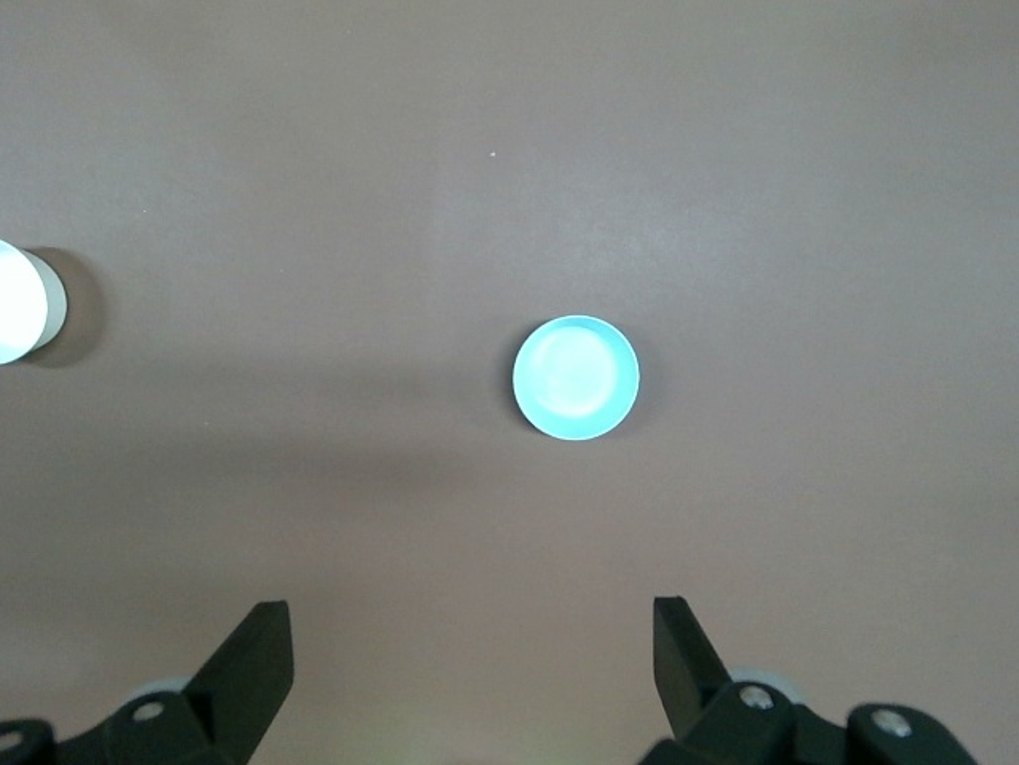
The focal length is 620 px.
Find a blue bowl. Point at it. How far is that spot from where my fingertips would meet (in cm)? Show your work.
Where the fingertips would meet: at (472, 609), depth ~ 16.4 cm
Blue bowl: at (573, 376), depth ~ 61.8 cm
Forward = object depth - fingertip depth = 61.8 - 16.4 = 45.4 cm
Right of the fingertips ~ 7.1 cm
Down from the fingertips ~ -6.8 cm
Distance = sqrt(forward**2 + right**2 + down**2) = sqrt(45.4**2 + 7.1**2 + (-6.8)**2) = 46.5 cm
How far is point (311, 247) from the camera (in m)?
0.60
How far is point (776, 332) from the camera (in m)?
0.62
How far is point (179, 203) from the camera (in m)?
0.59
